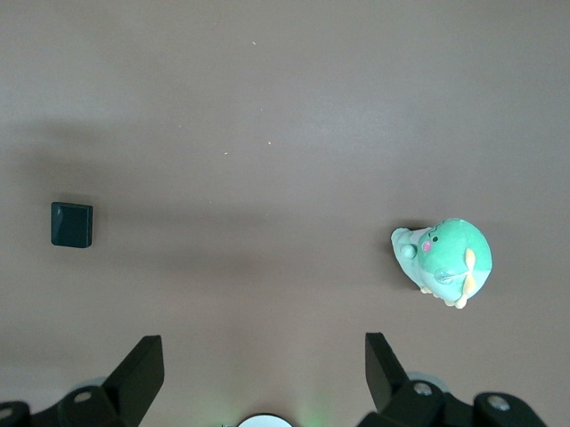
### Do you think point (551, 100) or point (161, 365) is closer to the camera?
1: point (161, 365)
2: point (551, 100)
1

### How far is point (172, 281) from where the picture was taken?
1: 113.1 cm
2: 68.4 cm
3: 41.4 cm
2

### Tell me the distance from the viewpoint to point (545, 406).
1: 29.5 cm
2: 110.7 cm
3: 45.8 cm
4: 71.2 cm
4

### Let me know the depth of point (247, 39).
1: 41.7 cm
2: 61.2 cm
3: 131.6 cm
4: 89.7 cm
2

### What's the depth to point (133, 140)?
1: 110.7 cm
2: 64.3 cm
2

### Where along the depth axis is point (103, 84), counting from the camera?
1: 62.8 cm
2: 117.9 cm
1

